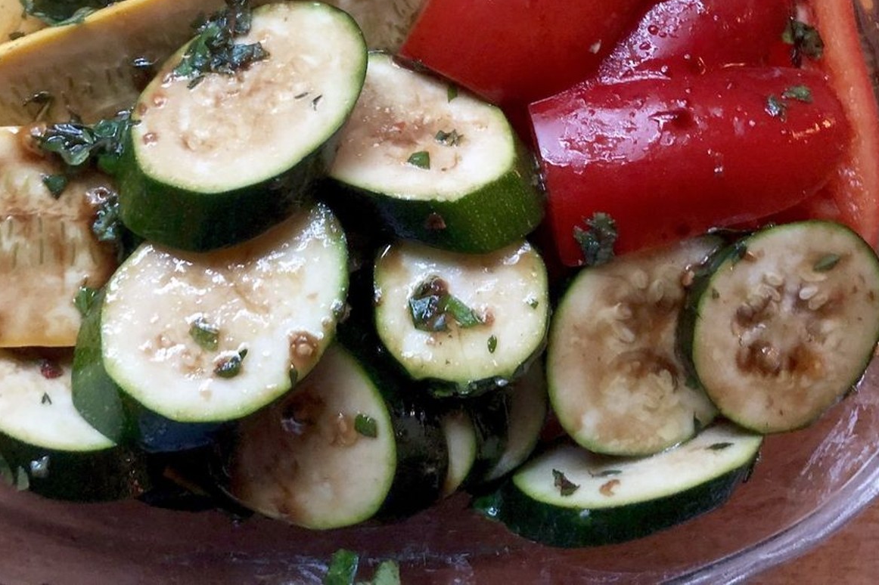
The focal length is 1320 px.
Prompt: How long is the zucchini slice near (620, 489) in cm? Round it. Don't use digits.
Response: Six centimetres

